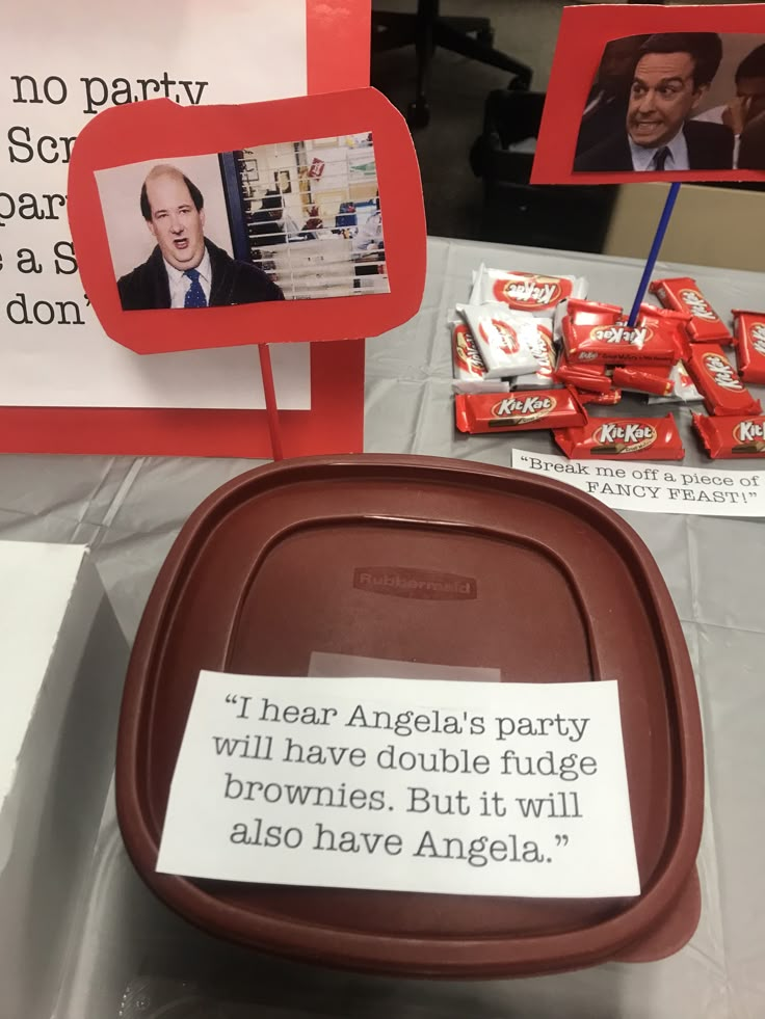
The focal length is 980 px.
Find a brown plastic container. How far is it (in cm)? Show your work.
Location: (491, 618)
Edge pixels: (179, 539), (694, 851)
Size in pixels = sqrt((694 - 179)^2 + (851 - 539)^2) = 602 px
Physical size ≈ 24.9 cm
Depth = focal length * physical size / size in pixels = 980 * 24.9 / 602 = 40.5 cm
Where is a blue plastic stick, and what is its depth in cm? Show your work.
Location: (654, 250)
Edge pixels: (630, 324), (677, 182)
Size in pixels = sqrt((677 - 630)^2 + (324 - 182)^2) = 150 px
Physical size ≈ 8.2 cm
Depth = focal length * physical size / size in pixels = 980 * 8.2 / 150 = 53.6 cm
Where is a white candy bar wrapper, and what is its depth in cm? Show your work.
Location: (525, 290)
Edge pixels: (473, 287), (586, 292)
Size in pixels = sqrt((586 - 473)^2 + (292 - 287)^2) = 113 px
Physical size ≈ 7.3 cm
Depth = focal length * physical size / size in pixels = 980 * 7.3 / 113 = 63.3 cm
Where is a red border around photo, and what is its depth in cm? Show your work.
Location: (234, 135)
Edge pixels: (69, 213), (424, 222)
Size in pixels = sqrt((424 - 69)^2 + (222 - 213)^2) = 355 px
Physical size ≈ 15.0 cm
Depth = focal length * physical size / size in pixels = 980 * 15.0 / 355 = 41.4 cm
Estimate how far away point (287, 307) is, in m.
0.44
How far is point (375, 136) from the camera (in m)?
0.40
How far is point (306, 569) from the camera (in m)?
0.42
